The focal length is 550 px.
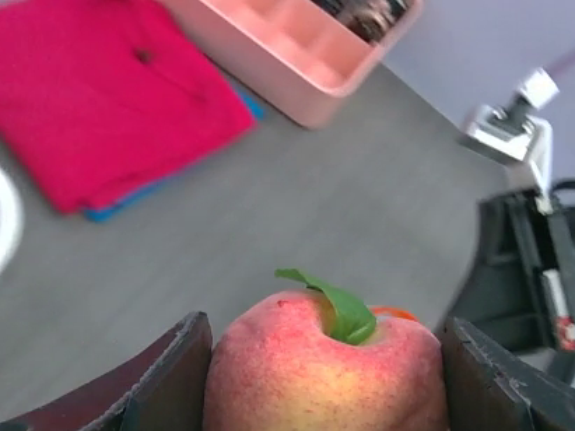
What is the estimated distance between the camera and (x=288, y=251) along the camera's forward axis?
23.29 inches

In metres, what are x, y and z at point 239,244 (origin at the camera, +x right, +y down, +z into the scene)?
(-0.049, 0.031, 0.581)

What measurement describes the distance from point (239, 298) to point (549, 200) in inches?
12.90

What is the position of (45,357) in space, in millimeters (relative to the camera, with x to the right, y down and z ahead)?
(-208, 123, 486)

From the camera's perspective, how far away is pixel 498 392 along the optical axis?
0.090 m

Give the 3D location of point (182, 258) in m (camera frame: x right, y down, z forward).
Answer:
(-0.103, 0.043, 0.558)

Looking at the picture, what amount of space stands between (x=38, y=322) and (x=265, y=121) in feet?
1.067

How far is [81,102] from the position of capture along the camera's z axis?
0.567 metres

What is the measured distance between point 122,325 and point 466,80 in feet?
1.787

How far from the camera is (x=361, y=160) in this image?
26.48 inches

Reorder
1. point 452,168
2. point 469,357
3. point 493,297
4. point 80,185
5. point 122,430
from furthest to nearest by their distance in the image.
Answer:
1. point 452,168
2. point 80,185
3. point 493,297
4. point 469,357
5. point 122,430

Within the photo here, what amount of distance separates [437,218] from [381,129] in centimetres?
13.6

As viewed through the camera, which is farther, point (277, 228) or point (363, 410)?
point (277, 228)

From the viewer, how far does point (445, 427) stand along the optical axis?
0.125m

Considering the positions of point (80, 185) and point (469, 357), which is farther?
point (80, 185)

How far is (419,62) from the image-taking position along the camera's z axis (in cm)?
77.6

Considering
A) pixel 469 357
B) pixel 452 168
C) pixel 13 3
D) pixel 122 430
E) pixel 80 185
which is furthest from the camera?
pixel 452 168

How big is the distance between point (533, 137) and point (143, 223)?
0.382 metres

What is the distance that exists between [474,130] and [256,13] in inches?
16.71

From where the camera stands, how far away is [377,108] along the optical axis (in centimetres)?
71.8

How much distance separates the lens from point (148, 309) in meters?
0.527

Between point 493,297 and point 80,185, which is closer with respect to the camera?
point 493,297

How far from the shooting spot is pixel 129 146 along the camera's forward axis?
566 mm
